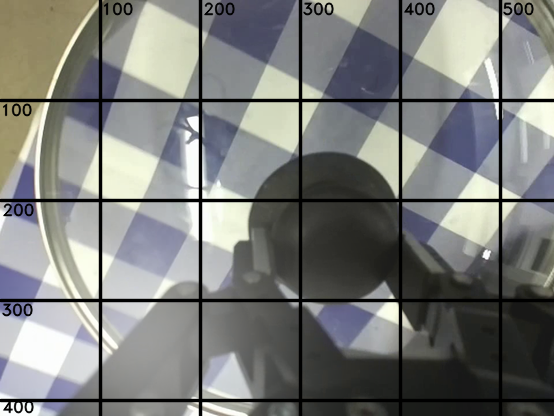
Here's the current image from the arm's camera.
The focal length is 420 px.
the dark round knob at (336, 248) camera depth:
147 mm.
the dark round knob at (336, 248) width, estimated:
55 mm.
